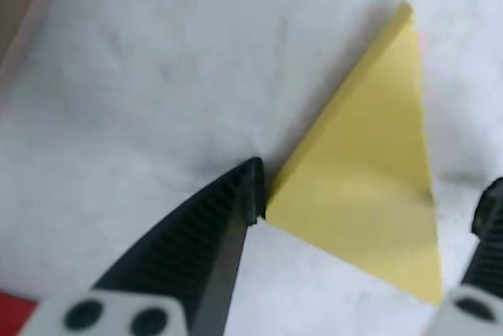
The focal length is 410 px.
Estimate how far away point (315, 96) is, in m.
0.106
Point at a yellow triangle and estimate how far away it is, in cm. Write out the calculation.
Pixel: (379, 121)
Edges: (282, 167), (427, 153)
Span in the image = sqrt((427 - 282)^2 + (167 - 153)^2) = 146 px
Physical span ≈ 4.0 cm
Depth = focal length * physical span / span in the image = 410 * 4.0 / 146 = 11.2 cm
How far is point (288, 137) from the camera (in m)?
0.112
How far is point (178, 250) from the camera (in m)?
0.092
